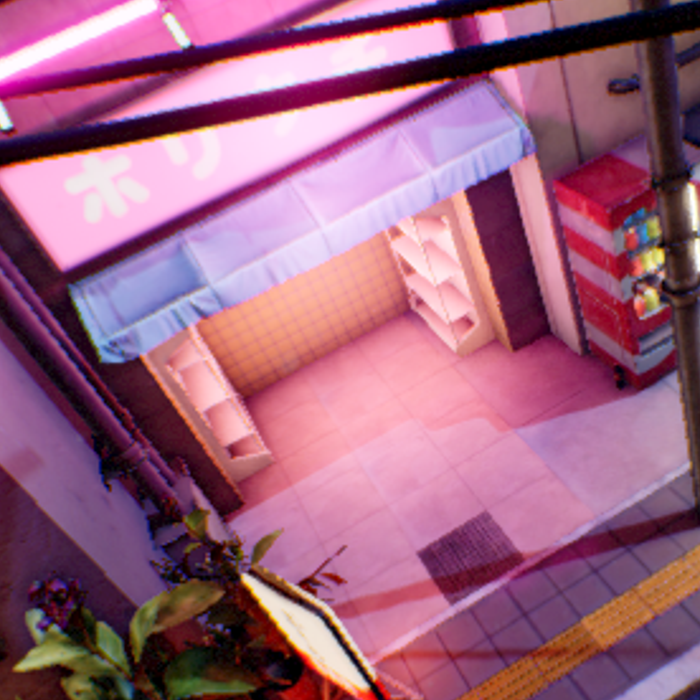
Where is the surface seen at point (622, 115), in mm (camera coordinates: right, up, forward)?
(2548, 2132, 7503)

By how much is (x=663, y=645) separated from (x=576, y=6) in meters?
5.23

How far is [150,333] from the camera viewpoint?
6823 millimetres

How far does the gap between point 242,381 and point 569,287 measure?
4256mm

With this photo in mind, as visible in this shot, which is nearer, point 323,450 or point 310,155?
point 310,155

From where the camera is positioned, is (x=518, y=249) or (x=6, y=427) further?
(x=518, y=249)

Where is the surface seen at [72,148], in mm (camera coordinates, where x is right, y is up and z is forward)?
(-454, 328, 1499)

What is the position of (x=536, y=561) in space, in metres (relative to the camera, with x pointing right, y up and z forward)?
(1.63, -1.86, 6.75)

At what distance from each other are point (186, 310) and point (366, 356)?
12.1 feet

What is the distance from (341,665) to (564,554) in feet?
7.65

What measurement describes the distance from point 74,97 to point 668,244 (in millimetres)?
4423

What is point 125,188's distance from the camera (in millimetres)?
6820

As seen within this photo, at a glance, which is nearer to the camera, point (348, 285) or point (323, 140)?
point (323, 140)

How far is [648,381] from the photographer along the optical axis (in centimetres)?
782

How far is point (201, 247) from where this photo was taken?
278 inches

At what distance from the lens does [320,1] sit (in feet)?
22.3

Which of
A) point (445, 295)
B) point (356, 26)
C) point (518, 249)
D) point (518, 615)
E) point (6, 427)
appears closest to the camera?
point (356, 26)

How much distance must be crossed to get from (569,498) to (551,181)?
294 cm

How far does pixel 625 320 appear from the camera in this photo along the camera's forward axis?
7.40 metres

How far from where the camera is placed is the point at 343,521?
8045 mm

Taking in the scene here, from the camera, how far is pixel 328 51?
22.5ft

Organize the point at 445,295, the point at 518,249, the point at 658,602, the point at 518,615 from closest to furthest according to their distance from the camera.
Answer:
the point at 658,602 → the point at 518,615 → the point at 518,249 → the point at 445,295

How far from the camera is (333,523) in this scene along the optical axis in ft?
26.5
